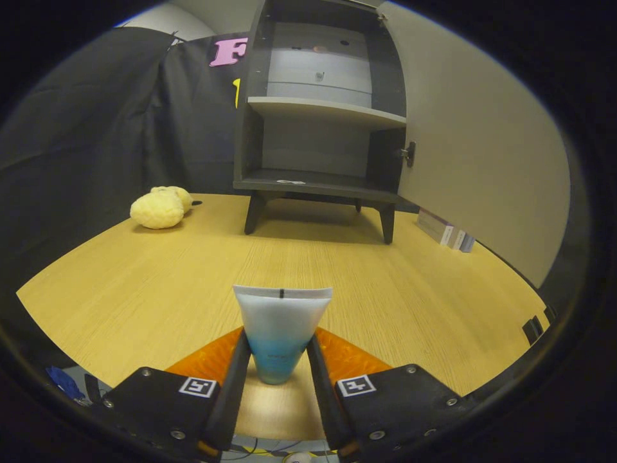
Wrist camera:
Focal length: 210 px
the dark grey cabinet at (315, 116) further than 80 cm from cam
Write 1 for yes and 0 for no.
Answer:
0
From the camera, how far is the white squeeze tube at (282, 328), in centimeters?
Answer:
Around 9.7 cm.
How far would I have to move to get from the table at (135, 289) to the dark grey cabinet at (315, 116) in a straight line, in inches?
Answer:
Around 22.0 in.
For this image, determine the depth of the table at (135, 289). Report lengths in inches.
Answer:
Around 8.9 in.
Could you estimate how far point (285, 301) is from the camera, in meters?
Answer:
Around 0.091 m.
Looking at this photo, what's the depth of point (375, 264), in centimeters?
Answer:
Around 39.3 cm.
